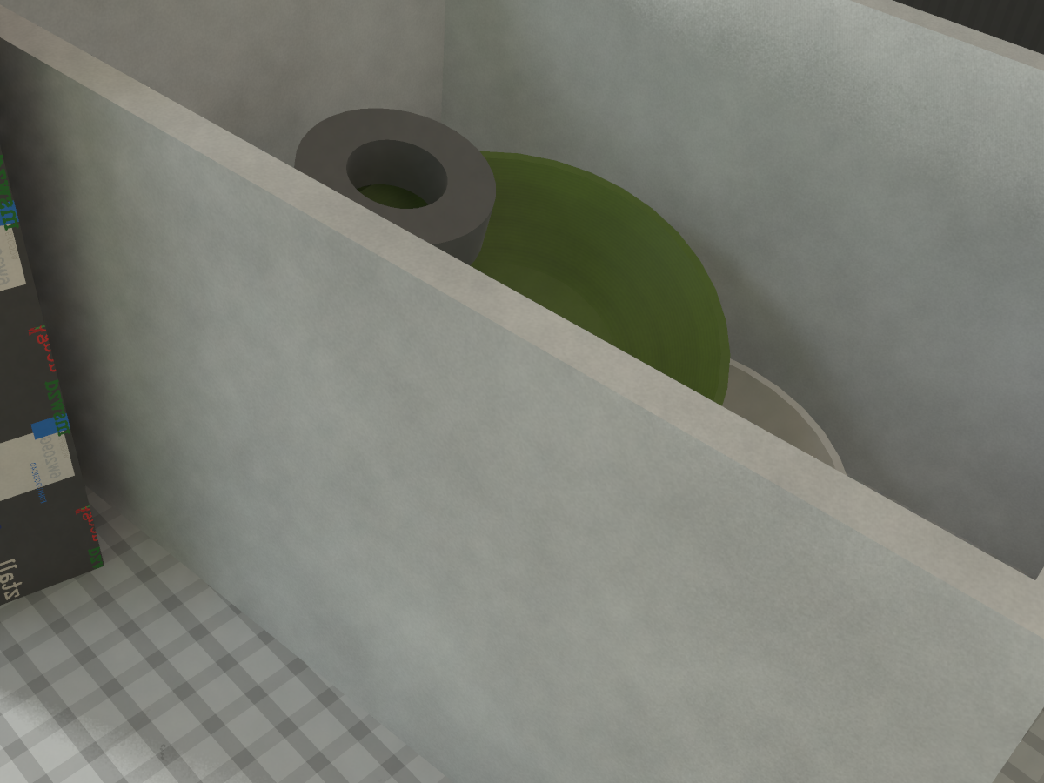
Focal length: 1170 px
### How far away from the viewer does pixel <464, 67> sit (cm)? Tell me briefly.
Maybe 45.8 centimeters.

### Report the depth value at pixel <981, 231>. In cm, please. Tell me briefly.
Its depth is about 35.6 centimeters.

### Let me check the distance from pixel <981, 231> to pixel <330, 24>. In cm, please. Tell me briefly.
Roughly 22.5 centimeters in a straight line.

### How far is pixel <960, 486> from me, looking through this camera (cm)? Tell me briefly.
Close to 40.8 centimeters.

### How far is pixel <632, 337> from me, looking through this camera (cm)? Tell me briefly.
That's 39.4 centimeters.

